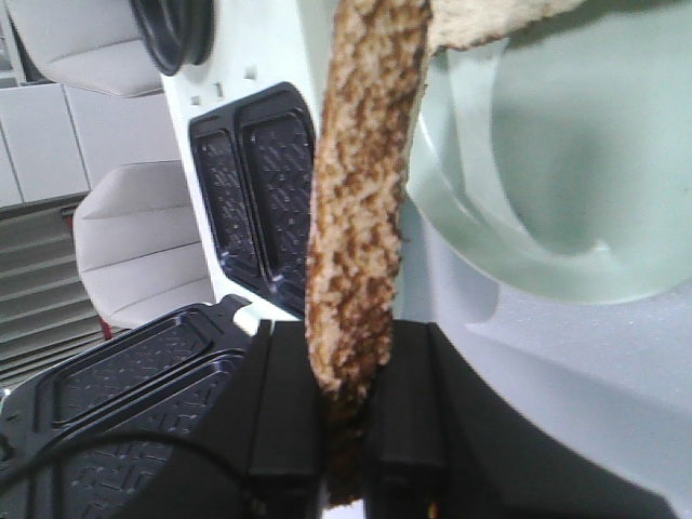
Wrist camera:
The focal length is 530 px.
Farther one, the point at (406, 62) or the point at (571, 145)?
The point at (571, 145).

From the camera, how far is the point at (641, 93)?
16.6 cm.

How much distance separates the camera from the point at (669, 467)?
19.3 cm.

